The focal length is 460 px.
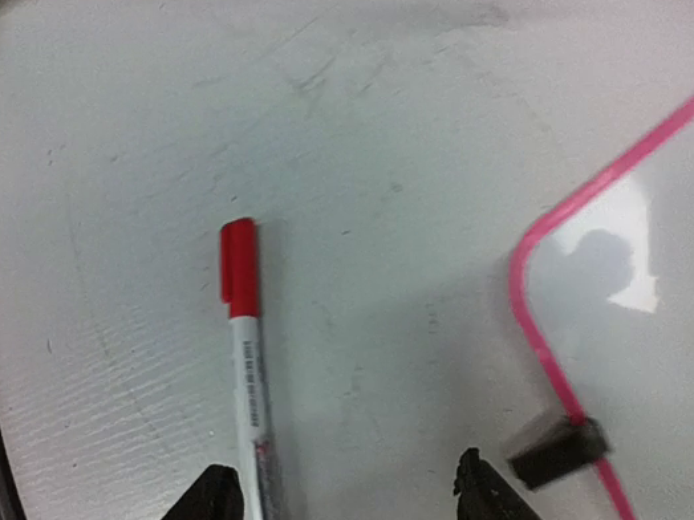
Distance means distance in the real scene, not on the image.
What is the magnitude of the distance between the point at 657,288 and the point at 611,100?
194 mm

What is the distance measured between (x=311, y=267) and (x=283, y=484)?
0.085 metres

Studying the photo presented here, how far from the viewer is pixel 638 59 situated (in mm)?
286

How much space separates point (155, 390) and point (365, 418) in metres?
0.079

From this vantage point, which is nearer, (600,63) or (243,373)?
(243,373)

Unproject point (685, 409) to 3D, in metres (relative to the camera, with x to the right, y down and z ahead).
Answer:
(0.107, 0.047, 0.113)

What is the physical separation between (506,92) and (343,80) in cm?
9.5

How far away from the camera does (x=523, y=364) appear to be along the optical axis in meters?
0.175

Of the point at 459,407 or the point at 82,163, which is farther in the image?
the point at 82,163

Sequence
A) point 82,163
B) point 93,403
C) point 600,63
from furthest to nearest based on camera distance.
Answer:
point 600,63 > point 82,163 > point 93,403

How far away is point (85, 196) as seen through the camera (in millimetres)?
188

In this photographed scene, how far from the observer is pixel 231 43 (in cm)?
24.0

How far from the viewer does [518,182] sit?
214mm

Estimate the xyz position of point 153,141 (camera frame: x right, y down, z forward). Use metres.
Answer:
(-0.094, -0.058, 0.205)

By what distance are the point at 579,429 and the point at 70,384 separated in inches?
7.25

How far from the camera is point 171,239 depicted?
0.603 feet

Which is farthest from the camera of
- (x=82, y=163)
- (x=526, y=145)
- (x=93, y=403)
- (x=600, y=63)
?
(x=600, y=63)

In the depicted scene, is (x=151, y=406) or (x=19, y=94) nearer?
(x=151, y=406)

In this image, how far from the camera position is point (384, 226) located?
0.642 ft

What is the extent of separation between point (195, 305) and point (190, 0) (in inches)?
8.35

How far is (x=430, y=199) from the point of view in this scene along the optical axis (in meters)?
0.204

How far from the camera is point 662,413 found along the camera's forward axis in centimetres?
11.8

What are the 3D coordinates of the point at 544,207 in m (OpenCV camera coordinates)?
(0.097, -0.026, 0.210)
